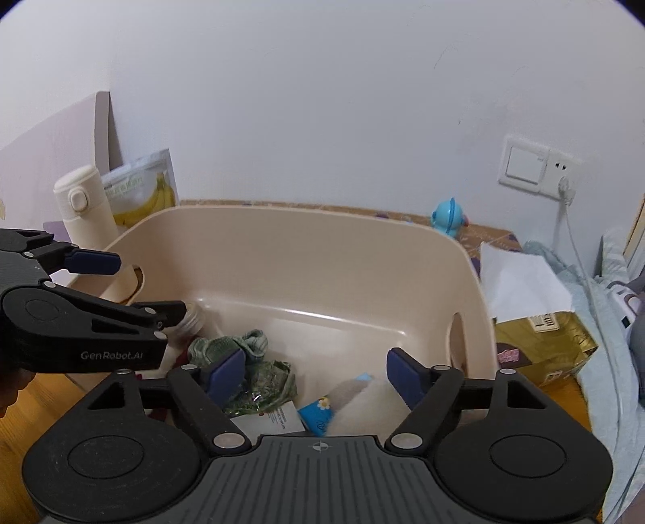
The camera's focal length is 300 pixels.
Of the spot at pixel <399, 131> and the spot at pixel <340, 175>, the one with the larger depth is the spot at pixel <340, 175>.
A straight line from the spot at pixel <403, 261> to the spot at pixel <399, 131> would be 289 mm long.
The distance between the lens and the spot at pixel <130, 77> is 420 mm.
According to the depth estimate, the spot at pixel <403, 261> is 257 mm from the camera.
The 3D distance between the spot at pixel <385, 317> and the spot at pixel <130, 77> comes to 659 mm.
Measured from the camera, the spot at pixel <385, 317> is 294 mm away.
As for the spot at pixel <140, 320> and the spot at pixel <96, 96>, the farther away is the spot at pixel <96, 96>.
